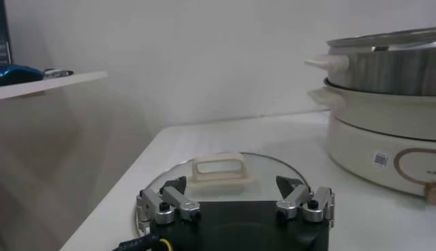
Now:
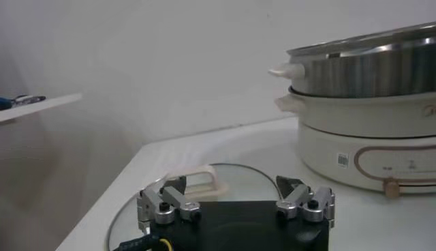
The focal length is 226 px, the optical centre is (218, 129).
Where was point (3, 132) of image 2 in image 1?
[28, 104]
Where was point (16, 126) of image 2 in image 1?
[41, 99]
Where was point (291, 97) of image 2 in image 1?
[327, 89]
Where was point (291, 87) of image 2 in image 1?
[326, 79]
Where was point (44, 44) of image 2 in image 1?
[72, 19]
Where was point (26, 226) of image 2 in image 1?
[45, 196]
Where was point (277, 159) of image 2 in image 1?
[303, 153]
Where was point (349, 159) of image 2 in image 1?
[389, 159]
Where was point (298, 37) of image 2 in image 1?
[332, 29]
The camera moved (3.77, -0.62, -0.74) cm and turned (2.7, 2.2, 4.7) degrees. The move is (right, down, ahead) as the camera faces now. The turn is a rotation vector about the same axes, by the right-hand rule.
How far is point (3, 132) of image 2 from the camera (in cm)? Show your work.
In image 1: (28, 104)
Lens distortion: small
With the camera's turn undone = (28, 104) rotated by (-2.7, -2.2, -4.7) degrees = (12, 131)
Parallax in x = 12 - 3 = 9 px, too small to triangulate
Estimated depth ≈ 77.9 cm
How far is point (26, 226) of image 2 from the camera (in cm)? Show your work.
In image 1: (45, 196)
Lens distortion: small
With the camera's turn undone = (45, 196) rotated by (-2.7, -2.2, -4.7) degrees = (35, 225)
Parallax in x = 35 - 26 = 9 px, too small to triangulate
Estimated depth ≈ 90.9 cm
